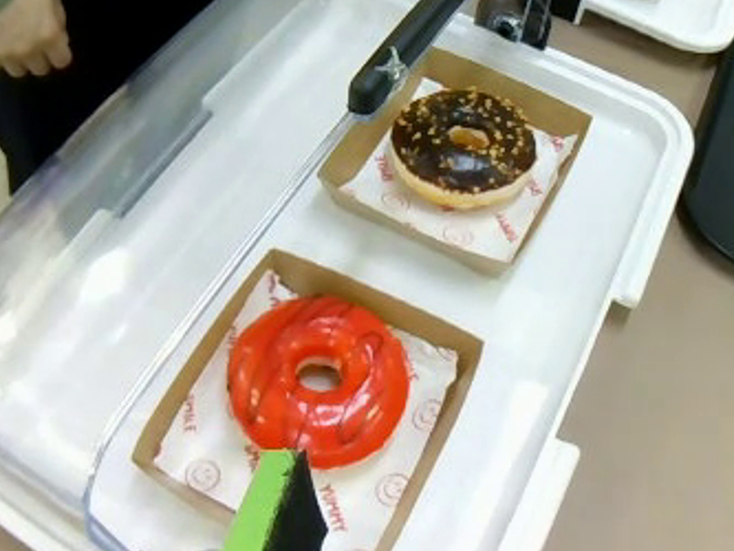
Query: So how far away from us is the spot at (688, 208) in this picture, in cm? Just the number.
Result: 51.4
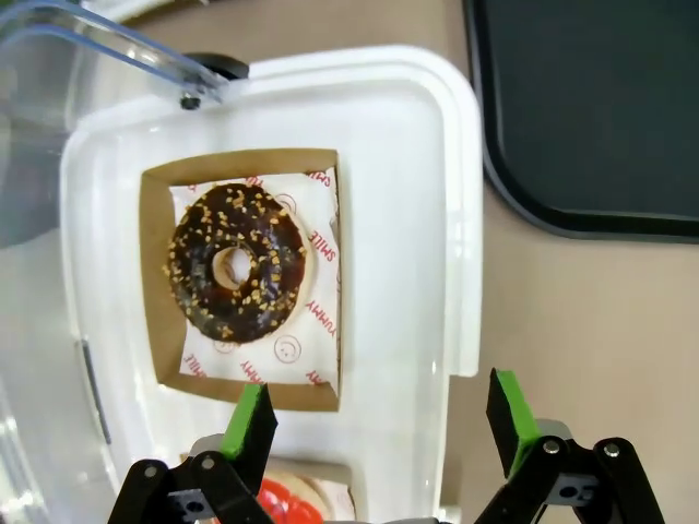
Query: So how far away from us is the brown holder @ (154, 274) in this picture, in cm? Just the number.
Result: 24.0
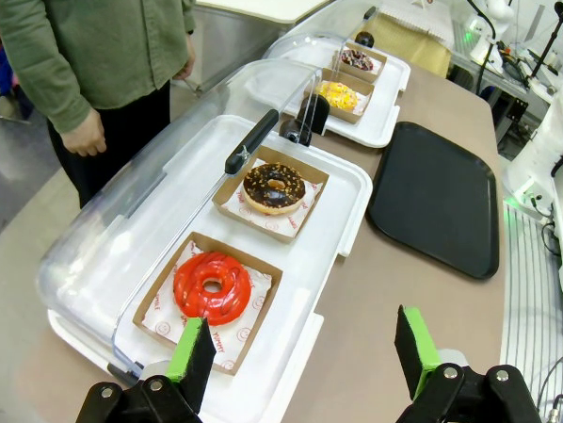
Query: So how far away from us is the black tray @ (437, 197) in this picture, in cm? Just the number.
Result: 60.1
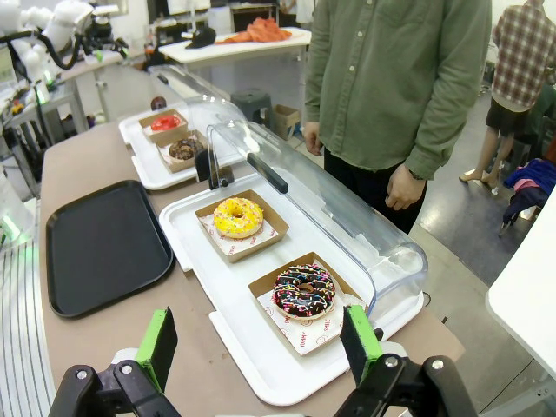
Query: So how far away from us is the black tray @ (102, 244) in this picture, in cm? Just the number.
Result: 58.0
